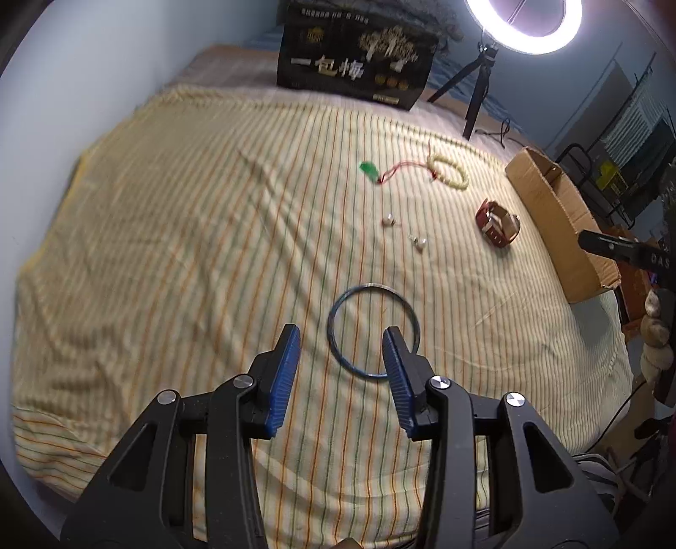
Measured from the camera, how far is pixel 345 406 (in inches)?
5.93

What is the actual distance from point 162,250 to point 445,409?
200mm

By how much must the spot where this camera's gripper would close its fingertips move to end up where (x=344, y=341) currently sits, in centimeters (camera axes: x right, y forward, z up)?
(0.4, 4.1, -1.7)

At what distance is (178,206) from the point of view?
0.602 ft

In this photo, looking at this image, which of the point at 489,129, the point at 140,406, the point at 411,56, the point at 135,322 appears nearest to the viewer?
the point at 140,406

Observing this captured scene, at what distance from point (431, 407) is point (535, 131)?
2.409 meters

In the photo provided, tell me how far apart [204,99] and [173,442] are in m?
0.371

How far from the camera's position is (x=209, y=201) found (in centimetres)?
19.4

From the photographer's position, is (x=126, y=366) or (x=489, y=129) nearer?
(x=126, y=366)

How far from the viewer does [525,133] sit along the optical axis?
2.196ft

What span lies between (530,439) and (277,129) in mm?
319

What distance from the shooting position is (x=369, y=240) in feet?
0.706

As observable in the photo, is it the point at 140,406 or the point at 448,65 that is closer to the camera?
the point at 140,406

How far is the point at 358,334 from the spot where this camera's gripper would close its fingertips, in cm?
5.0

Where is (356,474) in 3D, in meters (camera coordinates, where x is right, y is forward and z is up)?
(0.012, 0.128, -0.134)

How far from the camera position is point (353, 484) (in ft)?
0.404

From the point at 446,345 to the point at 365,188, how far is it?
0.531ft

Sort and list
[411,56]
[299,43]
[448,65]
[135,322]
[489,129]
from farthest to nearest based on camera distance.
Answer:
[448,65]
[489,129]
[411,56]
[299,43]
[135,322]

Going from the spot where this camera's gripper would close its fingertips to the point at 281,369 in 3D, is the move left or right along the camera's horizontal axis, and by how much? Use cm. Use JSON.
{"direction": "left", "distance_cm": 1.8}

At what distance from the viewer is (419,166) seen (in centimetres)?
29.5

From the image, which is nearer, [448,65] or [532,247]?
[532,247]

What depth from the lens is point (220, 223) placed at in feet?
0.614

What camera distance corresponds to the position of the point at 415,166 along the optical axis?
0.291 metres

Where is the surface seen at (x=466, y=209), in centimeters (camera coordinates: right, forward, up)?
(15.1, 27.5, 6.7)

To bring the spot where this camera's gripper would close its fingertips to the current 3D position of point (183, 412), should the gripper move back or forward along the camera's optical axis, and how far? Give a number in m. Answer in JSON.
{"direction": "back", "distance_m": 0.074}

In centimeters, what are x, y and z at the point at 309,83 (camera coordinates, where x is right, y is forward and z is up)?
(-4.3, 32.5, 27.8)

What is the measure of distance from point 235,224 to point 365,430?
176 mm
